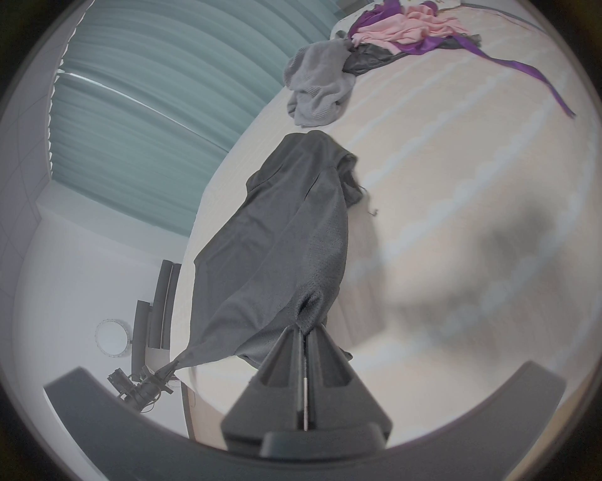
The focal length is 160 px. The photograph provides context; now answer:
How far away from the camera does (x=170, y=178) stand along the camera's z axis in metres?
1.57

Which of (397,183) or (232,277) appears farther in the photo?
(232,277)

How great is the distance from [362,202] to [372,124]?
0.13 meters

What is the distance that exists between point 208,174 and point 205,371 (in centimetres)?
191.4

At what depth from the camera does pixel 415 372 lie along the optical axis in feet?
0.26

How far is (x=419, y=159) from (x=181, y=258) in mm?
2946

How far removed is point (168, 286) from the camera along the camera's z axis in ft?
5.71

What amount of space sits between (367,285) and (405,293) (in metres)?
0.03

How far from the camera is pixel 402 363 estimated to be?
0.09 metres

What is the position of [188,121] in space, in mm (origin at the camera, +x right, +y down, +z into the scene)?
(-1050, -1118, 1111)

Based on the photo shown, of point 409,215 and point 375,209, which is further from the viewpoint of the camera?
point 375,209

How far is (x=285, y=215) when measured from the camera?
226 millimetres

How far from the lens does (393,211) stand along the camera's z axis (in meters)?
0.13

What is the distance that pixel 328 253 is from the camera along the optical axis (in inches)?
4.98

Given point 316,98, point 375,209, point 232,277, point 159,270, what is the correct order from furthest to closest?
point 159,270, point 232,277, point 316,98, point 375,209

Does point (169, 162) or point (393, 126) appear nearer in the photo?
point (393, 126)

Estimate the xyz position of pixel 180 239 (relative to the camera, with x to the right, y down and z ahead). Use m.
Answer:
(-2.118, -0.019, 2.477)

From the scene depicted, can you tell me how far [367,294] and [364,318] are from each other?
0.066ft

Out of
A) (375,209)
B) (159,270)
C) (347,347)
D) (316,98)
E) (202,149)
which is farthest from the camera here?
(159,270)

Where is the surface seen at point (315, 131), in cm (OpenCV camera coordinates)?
(2.5, -18.2, 24.2)

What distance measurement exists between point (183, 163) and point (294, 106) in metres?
1.78

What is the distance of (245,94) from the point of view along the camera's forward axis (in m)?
1.05

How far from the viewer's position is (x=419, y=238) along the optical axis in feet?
0.37
